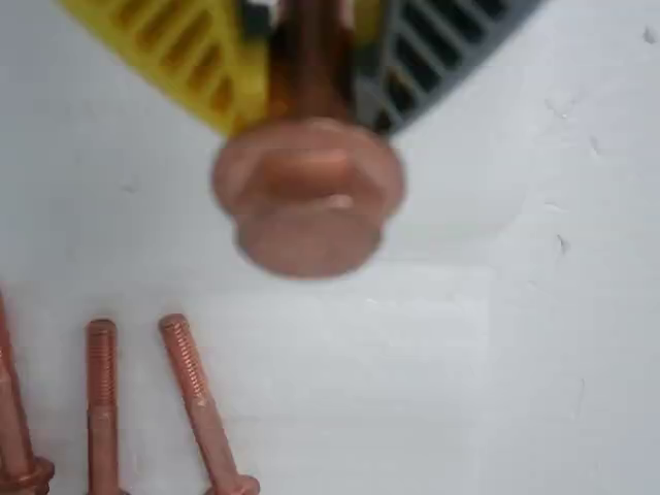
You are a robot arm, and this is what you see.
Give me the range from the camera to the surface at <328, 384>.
21.2 centimeters
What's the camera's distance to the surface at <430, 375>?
21.2 centimeters
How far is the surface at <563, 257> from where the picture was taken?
20.4 centimeters
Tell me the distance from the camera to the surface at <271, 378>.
21.1 centimeters
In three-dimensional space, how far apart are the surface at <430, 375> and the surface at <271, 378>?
7.2 centimeters
